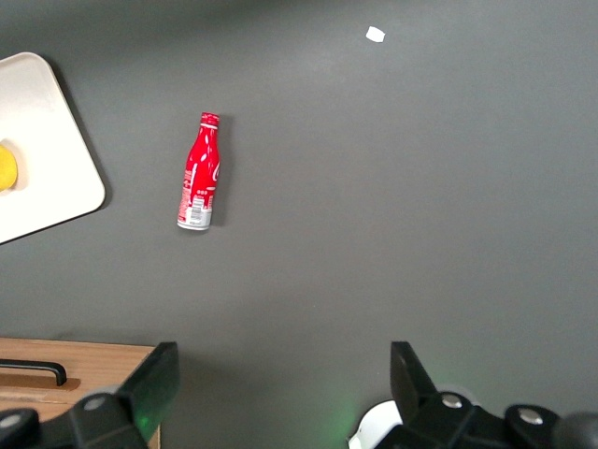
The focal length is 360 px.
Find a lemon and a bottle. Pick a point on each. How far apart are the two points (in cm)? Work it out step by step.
Lemon: pixel (7, 159), depth ≈ 58.2 cm
Bottle: pixel (202, 167), depth ≈ 58.2 cm
Offset across the image ≈ 32.1 cm
Depth offset = 58.2 - 58.2 = 0.0 cm
Distance = √(offset across the image² + depth offset²) = √(32.1² + 0.0²) = 32.1 cm
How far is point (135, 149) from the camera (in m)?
0.61
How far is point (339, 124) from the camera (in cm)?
60.4
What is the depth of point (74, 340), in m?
0.66
